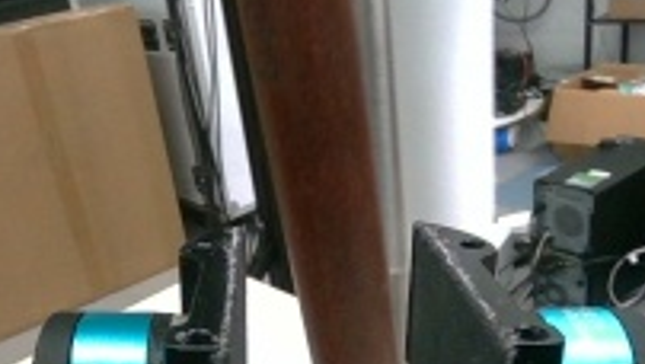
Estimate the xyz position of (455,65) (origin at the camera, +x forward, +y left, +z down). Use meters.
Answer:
(0.134, -0.024, -0.021)

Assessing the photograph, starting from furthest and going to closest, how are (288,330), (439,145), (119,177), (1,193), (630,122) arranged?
(630,122)
(119,177)
(1,193)
(288,330)
(439,145)

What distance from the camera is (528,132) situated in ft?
10.80

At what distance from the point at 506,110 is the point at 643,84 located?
0.61 m

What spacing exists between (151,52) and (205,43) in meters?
0.70

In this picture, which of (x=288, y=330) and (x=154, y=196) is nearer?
(x=288, y=330)

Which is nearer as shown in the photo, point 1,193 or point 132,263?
point 1,193

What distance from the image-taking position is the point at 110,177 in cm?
223.6

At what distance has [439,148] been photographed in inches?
5.49

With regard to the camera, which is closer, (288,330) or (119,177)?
(288,330)

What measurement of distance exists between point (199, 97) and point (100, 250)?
0.82m

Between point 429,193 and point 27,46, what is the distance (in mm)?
2105

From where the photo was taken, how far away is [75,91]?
212.0 centimetres

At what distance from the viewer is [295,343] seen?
0.70 m

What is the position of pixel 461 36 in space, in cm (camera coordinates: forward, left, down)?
(13.3, -2.5, -2.6)

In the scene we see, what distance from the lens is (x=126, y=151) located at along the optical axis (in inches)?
89.11

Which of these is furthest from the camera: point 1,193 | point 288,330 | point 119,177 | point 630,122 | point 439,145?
point 630,122

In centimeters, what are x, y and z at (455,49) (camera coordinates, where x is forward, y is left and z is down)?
(13.3, -2.4, -2.4)

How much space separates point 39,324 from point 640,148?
1.84 meters

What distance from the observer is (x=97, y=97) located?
217.1cm

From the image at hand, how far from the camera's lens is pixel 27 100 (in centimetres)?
202.4

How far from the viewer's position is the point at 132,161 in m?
2.28

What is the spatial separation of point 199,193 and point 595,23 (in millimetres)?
2000
